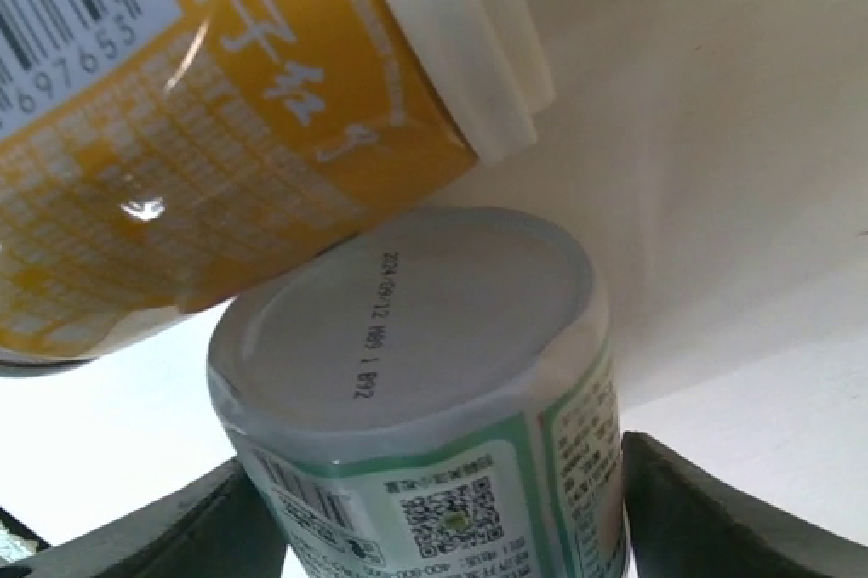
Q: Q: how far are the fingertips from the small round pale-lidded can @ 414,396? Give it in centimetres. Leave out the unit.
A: 6.2
